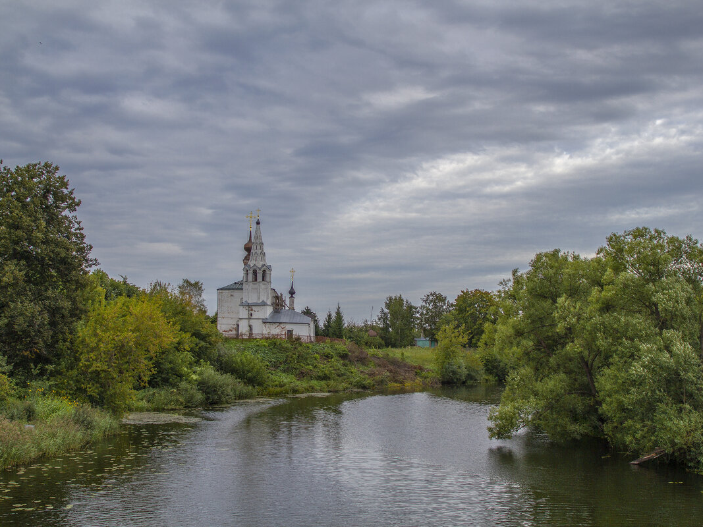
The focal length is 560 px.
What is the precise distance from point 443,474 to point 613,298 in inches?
436

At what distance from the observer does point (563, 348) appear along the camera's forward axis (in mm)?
29694

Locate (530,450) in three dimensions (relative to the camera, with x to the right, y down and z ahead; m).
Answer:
(8.70, 9.08, 27.65)

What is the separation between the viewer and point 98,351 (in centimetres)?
2883

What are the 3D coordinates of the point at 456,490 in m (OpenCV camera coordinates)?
(3.61, 7.83, 19.55)

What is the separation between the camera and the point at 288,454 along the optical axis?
25.6 metres

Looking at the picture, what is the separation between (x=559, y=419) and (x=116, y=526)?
66.7 ft

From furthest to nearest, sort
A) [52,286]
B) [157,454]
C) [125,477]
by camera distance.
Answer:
[52,286]
[157,454]
[125,477]

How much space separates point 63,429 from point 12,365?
4873 millimetres

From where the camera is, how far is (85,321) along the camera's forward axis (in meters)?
30.5

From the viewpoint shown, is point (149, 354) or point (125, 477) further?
point (149, 354)

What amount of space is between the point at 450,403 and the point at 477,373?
29.4 meters

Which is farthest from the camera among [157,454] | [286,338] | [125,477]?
[286,338]

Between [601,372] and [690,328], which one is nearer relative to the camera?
[690,328]

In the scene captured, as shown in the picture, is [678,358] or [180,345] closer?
[678,358]

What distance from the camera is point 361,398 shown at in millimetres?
53667

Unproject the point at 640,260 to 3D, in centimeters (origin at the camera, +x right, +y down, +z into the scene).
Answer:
(1254, -13, 2487)

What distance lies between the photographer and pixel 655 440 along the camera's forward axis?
2226 centimetres

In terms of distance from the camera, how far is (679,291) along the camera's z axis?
22888 mm

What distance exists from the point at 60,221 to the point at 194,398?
18.0 metres

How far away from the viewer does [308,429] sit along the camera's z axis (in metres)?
33.1

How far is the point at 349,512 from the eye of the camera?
16.7m

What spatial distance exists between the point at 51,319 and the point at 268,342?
4359cm
